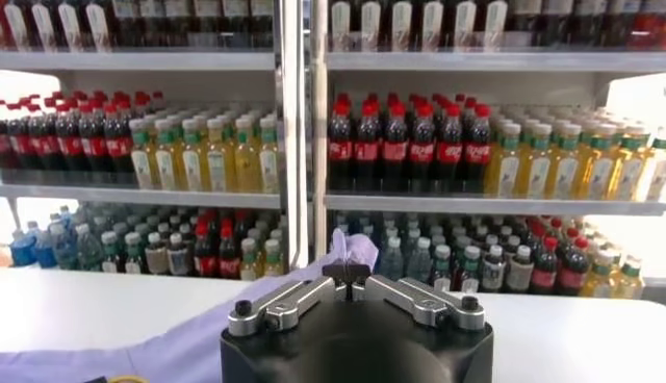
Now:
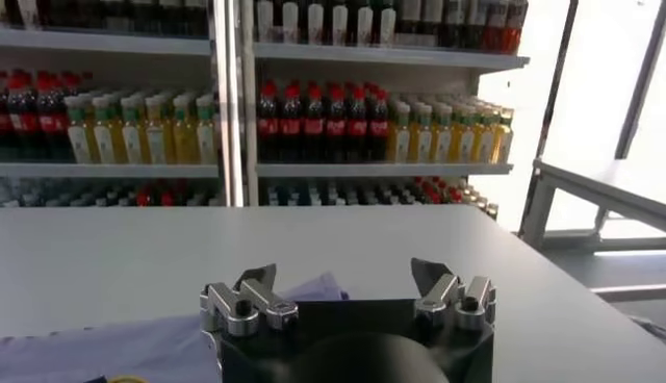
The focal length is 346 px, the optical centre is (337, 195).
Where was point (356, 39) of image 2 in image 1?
[452, 42]
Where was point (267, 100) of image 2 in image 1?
[340, 119]
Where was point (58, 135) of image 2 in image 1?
[123, 160]
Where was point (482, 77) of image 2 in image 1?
[614, 84]
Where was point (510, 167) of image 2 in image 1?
[663, 206]
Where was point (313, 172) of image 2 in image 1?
[392, 205]
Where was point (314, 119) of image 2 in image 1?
[396, 141]
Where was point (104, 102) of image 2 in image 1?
[167, 125]
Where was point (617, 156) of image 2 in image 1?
out of view
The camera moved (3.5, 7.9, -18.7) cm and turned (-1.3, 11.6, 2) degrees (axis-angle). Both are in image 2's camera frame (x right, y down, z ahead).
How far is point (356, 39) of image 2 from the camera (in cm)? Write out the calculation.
Match in image 1: (452, 42)
Lens distortion: small
With the camera's turn undone = (452, 42) rotated by (1.3, -11.6, -2) degrees = (374, 37)
Shift in x = 374 - 356 = 18 px
Pixels from centre = 374 - 337 = 37 px
Depth = (focal length * move right - pixels from centre * move ahead) / shift = (346 * 3.5 - 37 * (-18.7)) / 18 = (1211 - (-691.9)) / 18 = 1902.9 / 18 = 105.7 cm
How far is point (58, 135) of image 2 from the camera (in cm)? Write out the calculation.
Match in image 1: (123, 160)
Lens distortion: small
With the camera's turn undone = (123, 160) rotated by (1.3, -11.6, -2) degrees = (8, 156)
Shift in x = 8 - 58 = -50 px
Pixels from centre = 8 - 337 = -329 px
Depth = (focal length * move right - pixels from centre * move ahead) / shift = (346 * 3.5 - (-329) * (-18.7)) / (-50) = (1211 - 6152.3) / (-50) = -4941.3 / (-50) = 98.8 cm
